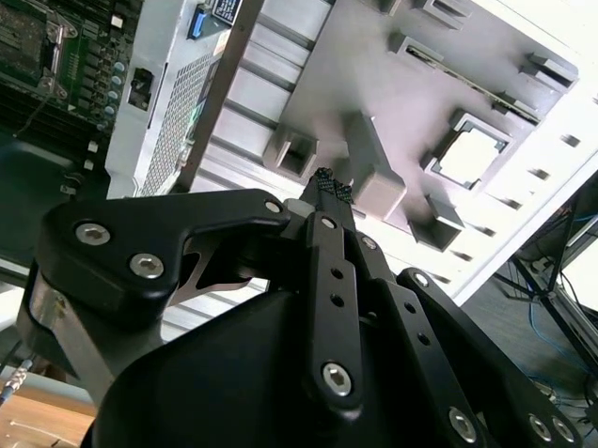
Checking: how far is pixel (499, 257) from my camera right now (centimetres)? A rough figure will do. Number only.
44
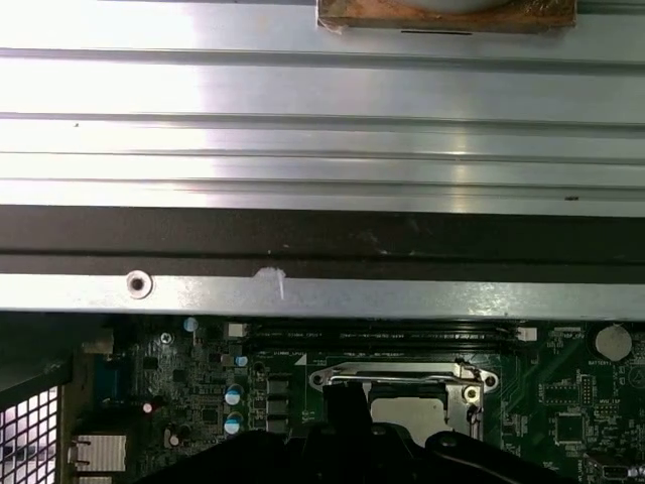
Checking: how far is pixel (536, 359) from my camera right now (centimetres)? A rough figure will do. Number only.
22
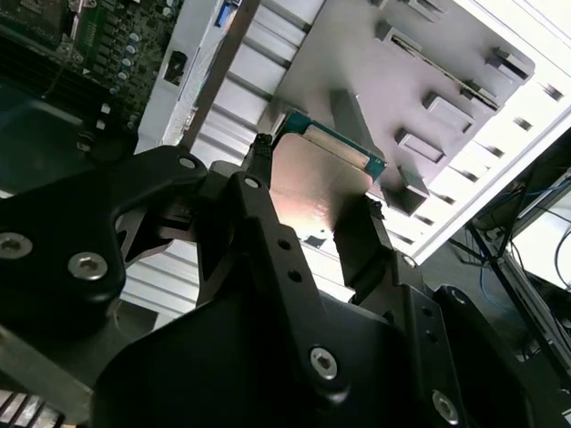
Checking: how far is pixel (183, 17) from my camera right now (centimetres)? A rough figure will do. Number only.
20
